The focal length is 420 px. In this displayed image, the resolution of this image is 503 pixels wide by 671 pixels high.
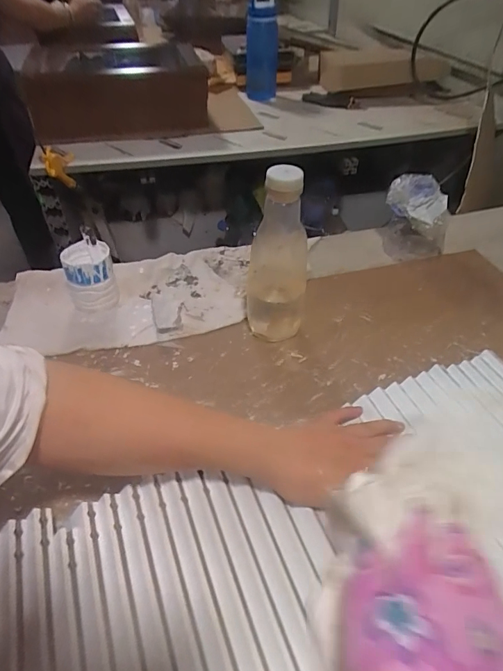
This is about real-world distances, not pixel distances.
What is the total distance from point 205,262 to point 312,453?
44.4cm

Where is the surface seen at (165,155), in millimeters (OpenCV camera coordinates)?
(-253, -525, 1234)

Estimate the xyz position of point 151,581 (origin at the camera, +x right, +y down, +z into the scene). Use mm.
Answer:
(-82, 202, 347)

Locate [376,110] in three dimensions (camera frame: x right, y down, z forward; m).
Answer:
(0.436, -0.788, 1.475)

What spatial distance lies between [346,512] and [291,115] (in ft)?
4.70

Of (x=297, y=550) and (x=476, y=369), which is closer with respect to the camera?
(x=297, y=550)

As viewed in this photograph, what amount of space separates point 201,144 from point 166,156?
16.9 cm

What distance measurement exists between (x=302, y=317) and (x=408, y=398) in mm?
193

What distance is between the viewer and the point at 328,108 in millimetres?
1520

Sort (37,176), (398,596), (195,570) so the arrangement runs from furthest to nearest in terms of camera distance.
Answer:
(37,176) > (195,570) > (398,596)

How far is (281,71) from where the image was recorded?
183.4 cm

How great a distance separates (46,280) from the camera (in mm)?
695

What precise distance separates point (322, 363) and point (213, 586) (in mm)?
303

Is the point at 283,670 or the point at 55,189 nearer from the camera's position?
the point at 283,670

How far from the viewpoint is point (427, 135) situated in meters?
1.25

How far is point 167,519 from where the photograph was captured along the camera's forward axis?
37.8 centimetres

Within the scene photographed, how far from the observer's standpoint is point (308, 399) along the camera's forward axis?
0.52 metres

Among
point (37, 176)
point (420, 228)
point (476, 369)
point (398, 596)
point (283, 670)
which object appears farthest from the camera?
point (37, 176)

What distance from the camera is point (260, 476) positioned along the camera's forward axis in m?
0.36

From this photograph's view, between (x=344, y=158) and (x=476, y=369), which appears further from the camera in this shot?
(x=344, y=158)

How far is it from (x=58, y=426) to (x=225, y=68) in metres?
2.13

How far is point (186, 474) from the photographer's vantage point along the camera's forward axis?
0.40 meters

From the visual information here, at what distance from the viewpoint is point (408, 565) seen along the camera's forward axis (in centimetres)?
28.6
